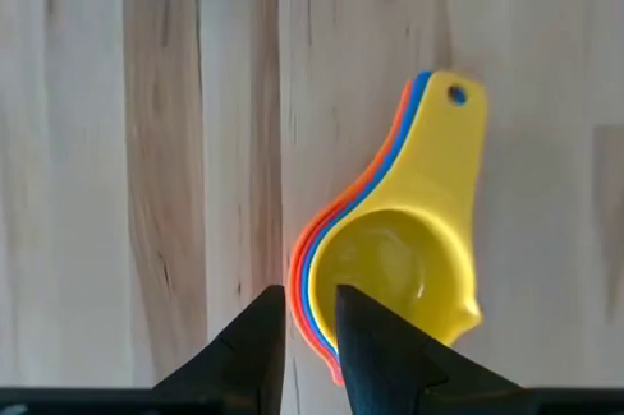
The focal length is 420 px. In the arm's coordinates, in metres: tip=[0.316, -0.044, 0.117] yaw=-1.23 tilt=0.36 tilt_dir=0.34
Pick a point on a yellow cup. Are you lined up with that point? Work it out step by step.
Yellow cup: at (394, 250)
Going straight down, the gripper lands at: (301, 279)
Offset right in the picture ≈ 0.048 m
Offset up in the picture ≈ 0.010 m
Picture right, in the arm's axes = (cos(yaw), sin(yaw)) = (cos(-1.23), sin(-1.23)) = (0.334, -0.942)
Picture up, in the arm's axes = (-sin(yaw), cos(yaw)) = (0.942, 0.334)
Move = offset right × picture right + offset up × picture up = 0.048 × (0.334, -0.942) + 0.010 × (0.942, 0.334) = (0.025, -0.042) m
Target = tip + move = (0.316, -0.044) + (0.025, -0.042) = (0.341, -0.086) m
Length of the move = √(0.025² + (-0.042)²) = 0.049 m
Lined up (within 0.02 m)? 0.049 ≥ 0.02, so no
